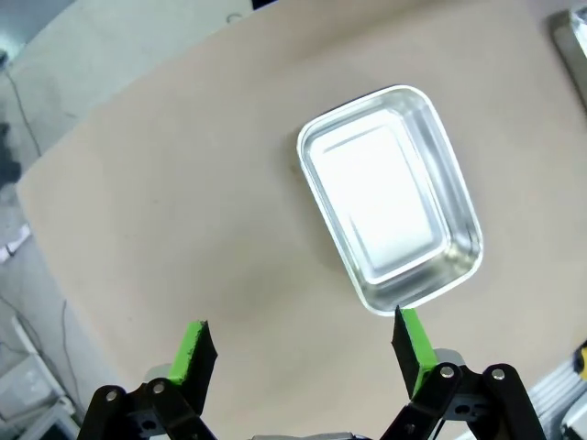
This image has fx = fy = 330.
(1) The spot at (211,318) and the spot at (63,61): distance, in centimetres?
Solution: about 153.4cm
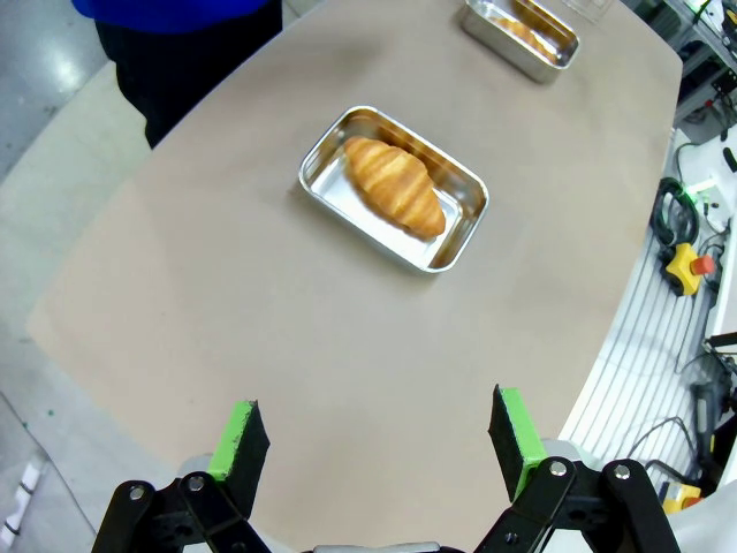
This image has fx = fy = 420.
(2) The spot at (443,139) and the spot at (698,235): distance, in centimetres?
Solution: about 70.8cm
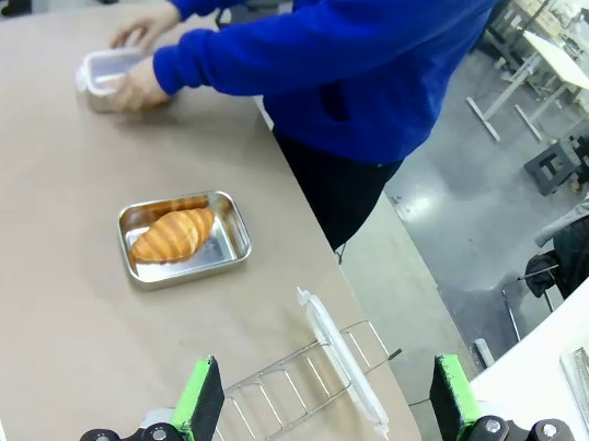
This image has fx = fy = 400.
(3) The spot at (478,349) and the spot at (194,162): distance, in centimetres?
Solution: about 172.7cm
